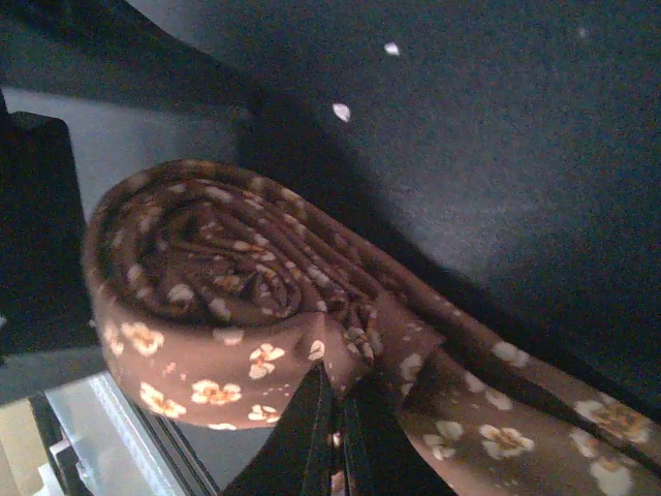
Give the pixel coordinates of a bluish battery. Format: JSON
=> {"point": null}
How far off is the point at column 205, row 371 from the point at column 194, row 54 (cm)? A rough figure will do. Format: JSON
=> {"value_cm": 7}
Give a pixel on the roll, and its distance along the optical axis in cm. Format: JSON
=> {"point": [207, 300], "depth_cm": 9}
